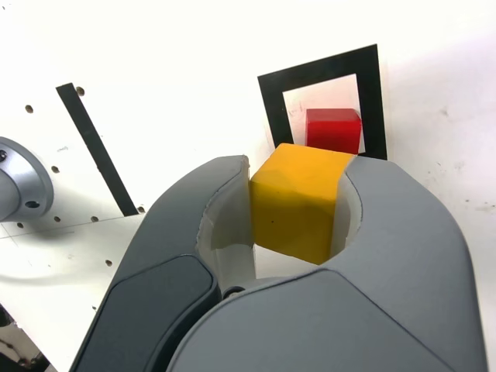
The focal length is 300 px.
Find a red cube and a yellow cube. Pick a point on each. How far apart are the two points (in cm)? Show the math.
Red cube: pixel (332, 130), depth ≈ 23.1 cm
Yellow cube: pixel (297, 202), depth ≈ 11.4 cm
Gap in the image plane ≈ 6.8 cm
Depth gap = 23.1 - 11.4 = 11.7 cm
Total distance = sqrt(gap in the image plane^2 + depth gap^2) = sqrt(6.8^2 + 11.7^2) = 13.5 cm
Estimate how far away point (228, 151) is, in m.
0.294
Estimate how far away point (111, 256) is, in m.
0.381
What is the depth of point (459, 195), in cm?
28.1
